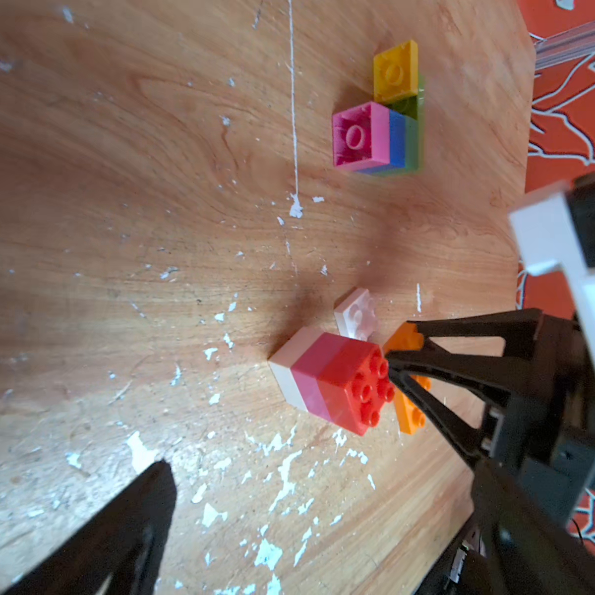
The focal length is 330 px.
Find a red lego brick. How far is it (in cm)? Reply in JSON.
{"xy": [357, 389], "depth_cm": 15.5}
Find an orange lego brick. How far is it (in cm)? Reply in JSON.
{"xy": [397, 63], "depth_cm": 23.5}
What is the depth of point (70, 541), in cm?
6.6
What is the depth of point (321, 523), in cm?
23.5
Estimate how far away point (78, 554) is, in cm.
6.3
